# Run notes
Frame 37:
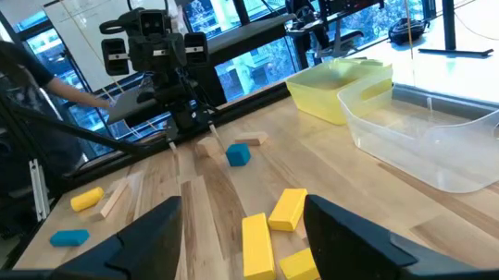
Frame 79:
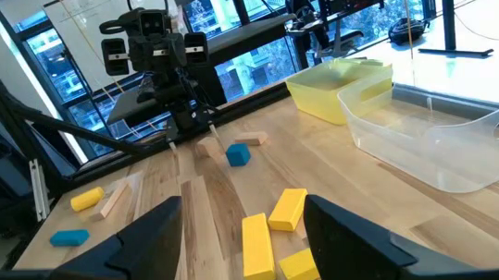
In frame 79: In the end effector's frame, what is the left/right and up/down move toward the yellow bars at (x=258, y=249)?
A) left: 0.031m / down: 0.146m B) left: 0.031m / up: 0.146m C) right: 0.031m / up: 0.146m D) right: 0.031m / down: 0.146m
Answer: D
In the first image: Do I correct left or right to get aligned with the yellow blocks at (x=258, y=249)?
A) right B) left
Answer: A
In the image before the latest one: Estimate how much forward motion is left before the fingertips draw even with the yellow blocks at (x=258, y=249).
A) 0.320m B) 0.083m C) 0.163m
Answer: C
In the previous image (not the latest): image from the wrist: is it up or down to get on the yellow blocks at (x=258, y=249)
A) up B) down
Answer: B
